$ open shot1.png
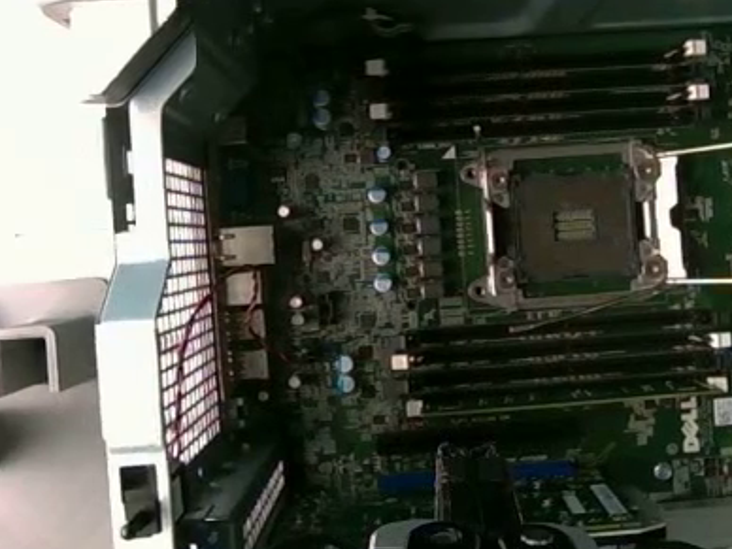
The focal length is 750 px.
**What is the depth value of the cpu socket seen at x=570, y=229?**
34.8 centimeters.

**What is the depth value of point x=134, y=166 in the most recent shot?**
22.3 centimeters.

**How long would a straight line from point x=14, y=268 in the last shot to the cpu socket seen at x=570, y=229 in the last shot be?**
27.4 centimeters.

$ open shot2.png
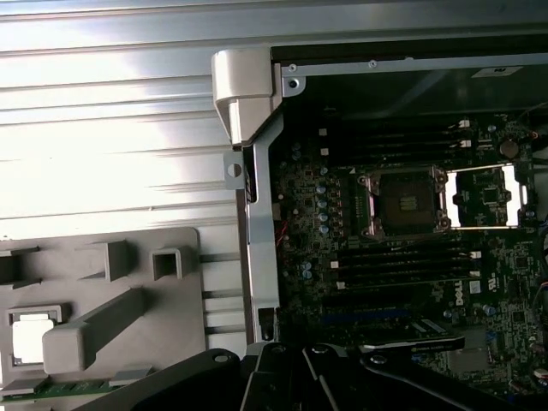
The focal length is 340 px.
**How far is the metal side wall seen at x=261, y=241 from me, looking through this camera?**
20.5 centimeters.

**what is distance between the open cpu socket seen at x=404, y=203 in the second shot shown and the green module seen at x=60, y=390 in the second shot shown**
40.9 centimeters.

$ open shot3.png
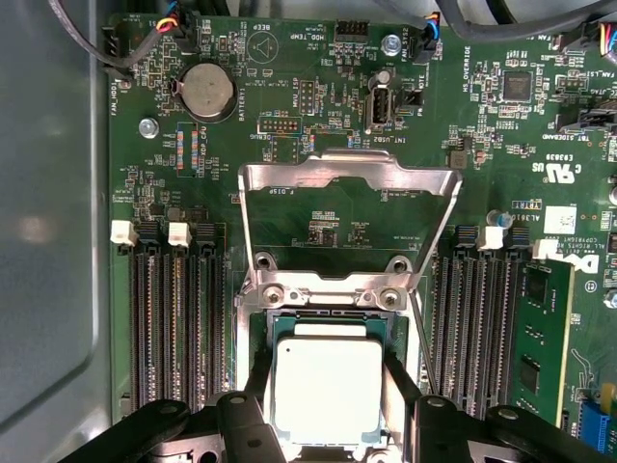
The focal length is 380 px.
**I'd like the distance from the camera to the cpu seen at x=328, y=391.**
15.3 centimeters.

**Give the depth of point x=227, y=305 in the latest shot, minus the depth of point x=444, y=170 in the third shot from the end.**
-19.3 centimeters.

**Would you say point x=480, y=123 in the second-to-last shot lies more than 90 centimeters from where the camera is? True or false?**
False.

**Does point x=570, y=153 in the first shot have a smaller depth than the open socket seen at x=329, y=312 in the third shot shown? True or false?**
False.

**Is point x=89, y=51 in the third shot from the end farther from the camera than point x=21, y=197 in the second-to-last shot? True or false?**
False.

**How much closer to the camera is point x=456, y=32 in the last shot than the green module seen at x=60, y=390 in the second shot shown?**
21.3 centimeters.

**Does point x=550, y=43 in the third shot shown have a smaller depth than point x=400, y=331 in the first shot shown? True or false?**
True.

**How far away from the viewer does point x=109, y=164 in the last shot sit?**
15.4 centimeters.

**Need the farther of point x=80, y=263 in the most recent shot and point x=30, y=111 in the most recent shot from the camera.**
Point x=80, y=263 in the most recent shot.

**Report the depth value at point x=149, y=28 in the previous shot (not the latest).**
37.1 centimeters.

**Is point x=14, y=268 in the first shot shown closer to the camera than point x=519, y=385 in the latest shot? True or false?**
False.

